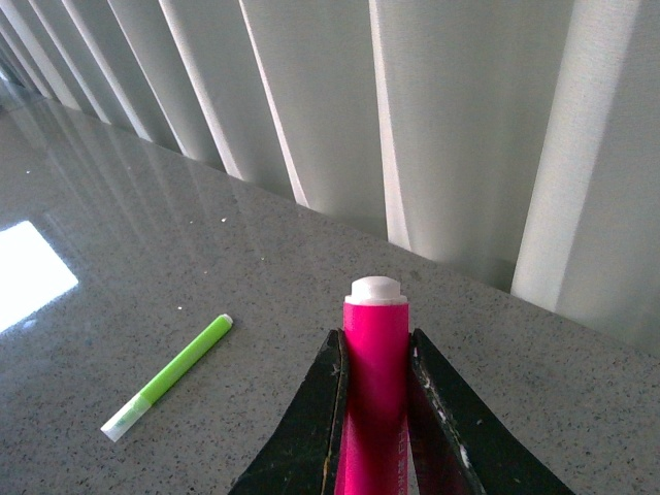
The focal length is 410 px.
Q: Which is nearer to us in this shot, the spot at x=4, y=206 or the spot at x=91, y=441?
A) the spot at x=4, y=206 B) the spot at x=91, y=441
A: B) the spot at x=91, y=441
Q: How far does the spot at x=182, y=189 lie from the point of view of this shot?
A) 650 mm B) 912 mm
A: A) 650 mm
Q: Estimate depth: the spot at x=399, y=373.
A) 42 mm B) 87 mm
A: B) 87 mm
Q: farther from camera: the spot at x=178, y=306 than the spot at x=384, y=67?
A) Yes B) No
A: A) Yes
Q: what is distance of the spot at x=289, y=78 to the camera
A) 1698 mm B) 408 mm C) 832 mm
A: B) 408 mm
